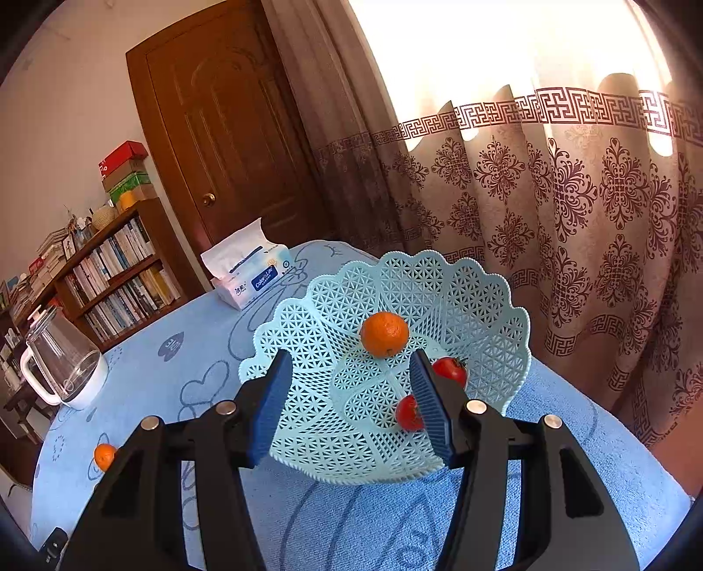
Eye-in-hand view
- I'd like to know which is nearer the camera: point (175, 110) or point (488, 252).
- point (488, 252)
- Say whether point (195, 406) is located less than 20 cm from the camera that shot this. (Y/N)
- N
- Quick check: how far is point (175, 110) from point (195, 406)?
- 146.5 cm
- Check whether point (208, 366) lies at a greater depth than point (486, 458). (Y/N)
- Y
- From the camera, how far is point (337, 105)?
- 83.3 cm
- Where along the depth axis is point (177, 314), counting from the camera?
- 47.4 cm
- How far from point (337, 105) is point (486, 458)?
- 106.4 cm
